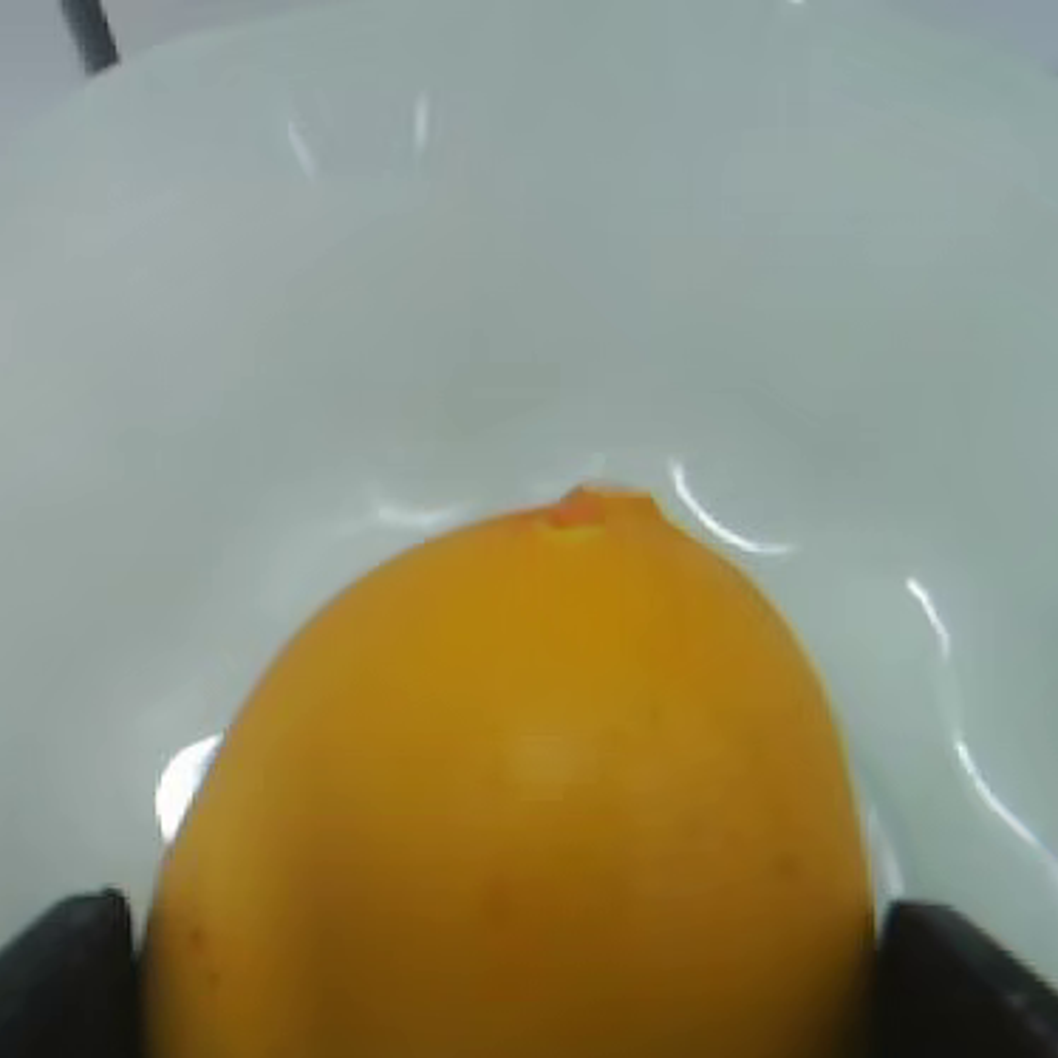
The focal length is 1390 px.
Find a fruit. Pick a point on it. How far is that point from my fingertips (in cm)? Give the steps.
Where the fingertips would meet: pixel (501, 1043), depth: about 12.0 cm
Fruit: pixel (510, 937), depth: about 9.5 cm
Forward = object depth - fingertip depth = 9.5 - 12.0 = -2.5 cm
Right of the fingertips: about 0.0 cm
Down from the fingertips: about -1.4 cm
Distance = sqrt(forward^2 + right^2 + down^2) = sqrt((-2.5)^2 + 0.0^2 + (-1.4)^2) = 2.9 cm
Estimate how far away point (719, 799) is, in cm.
9.9
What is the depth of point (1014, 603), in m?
0.180
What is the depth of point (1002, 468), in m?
0.172
